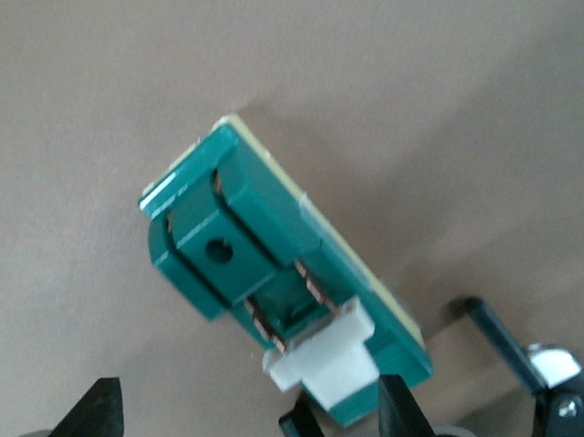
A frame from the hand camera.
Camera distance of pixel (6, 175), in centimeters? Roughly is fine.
~18 cm.
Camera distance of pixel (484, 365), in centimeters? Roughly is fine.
~19 cm.
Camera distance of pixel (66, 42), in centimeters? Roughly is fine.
~16 cm.
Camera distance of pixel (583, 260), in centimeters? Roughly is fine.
~17 cm.
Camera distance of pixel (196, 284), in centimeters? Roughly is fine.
~13 cm.
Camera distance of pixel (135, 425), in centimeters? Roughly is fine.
~21 cm.
